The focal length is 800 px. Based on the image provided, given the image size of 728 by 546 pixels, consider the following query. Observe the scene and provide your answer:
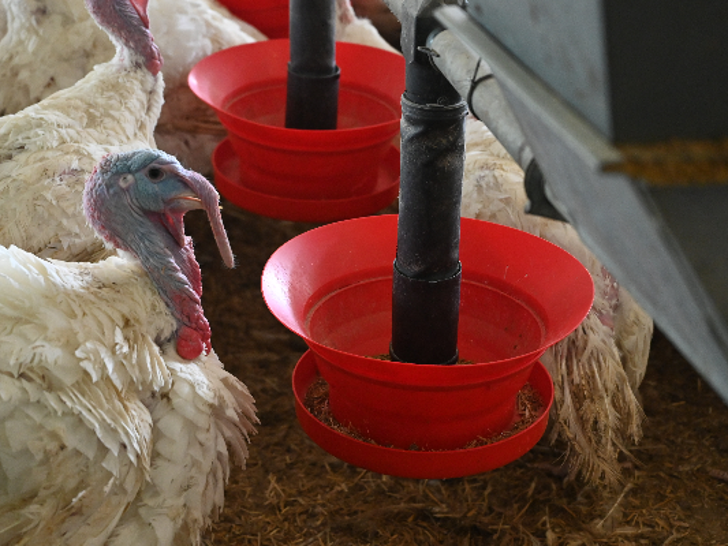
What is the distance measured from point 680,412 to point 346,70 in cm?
159

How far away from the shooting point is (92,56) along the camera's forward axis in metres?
2.96

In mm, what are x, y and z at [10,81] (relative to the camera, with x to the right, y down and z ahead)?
(-1324, -719, 2935)

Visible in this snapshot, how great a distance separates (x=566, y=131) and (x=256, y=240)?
3000mm

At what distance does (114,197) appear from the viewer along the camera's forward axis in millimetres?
1702

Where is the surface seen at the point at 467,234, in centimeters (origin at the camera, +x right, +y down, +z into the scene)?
(22, -8, 175)

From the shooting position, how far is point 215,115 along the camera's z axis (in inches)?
125

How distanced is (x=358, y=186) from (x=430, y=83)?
94cm

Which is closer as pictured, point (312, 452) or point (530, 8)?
point (530, 8)

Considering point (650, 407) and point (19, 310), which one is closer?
point (19, 310)

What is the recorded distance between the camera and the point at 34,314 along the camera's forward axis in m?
1.53

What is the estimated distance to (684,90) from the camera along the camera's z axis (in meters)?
0.56

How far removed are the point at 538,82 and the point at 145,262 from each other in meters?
1.22

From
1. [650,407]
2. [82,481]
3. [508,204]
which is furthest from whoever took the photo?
[650,407]

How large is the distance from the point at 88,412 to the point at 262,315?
5.49 ft

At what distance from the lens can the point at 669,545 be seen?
2.25 meters

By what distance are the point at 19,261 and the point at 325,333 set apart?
644mm

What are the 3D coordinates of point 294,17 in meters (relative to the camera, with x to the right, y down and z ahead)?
(-0.19, -0.69, 2.15)

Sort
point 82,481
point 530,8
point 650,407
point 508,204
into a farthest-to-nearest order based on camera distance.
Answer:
point 650,407
point 508,204
point 82,481
point 530,8

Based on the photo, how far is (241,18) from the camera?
11.8 ft

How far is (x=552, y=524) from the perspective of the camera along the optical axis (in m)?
2.30

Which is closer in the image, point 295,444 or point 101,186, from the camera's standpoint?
point 101,186

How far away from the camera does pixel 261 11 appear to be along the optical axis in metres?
3.60
